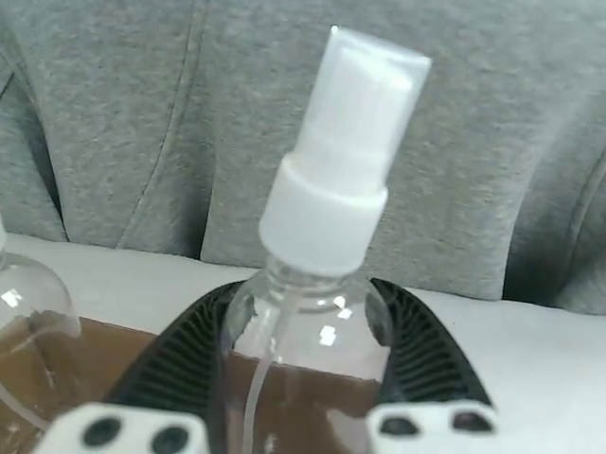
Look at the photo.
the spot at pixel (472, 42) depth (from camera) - 18.0 cm
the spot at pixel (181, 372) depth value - 9.0 cm
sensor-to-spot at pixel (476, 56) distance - 18.2 cm
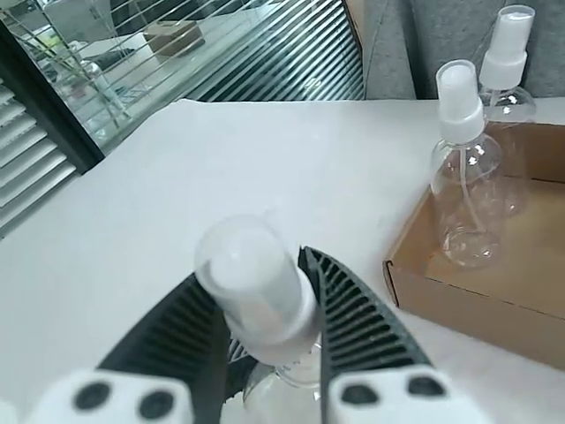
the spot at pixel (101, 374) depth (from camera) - 8.0 cm
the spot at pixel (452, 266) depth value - 31.7 cm
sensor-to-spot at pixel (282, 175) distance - 51.0 cm
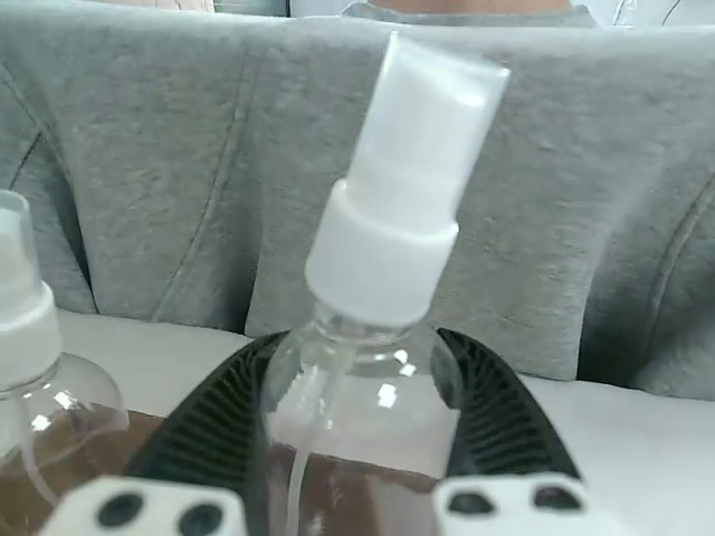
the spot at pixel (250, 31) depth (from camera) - 22.3 cm
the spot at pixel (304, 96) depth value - 21.9 cm
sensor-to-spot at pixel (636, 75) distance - 20.0 cm
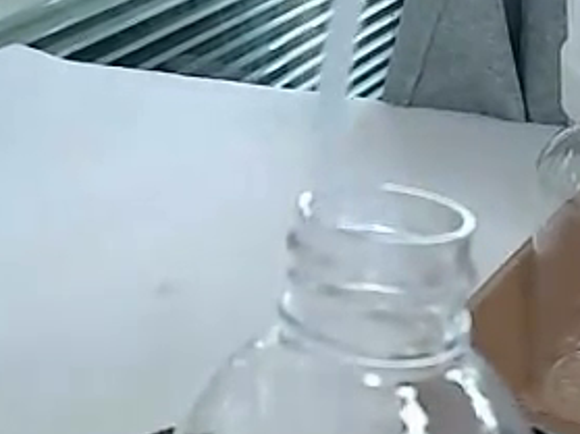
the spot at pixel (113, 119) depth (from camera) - 61.2 cm
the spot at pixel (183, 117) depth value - 60.0 cm
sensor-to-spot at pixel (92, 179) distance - 53.9 cm
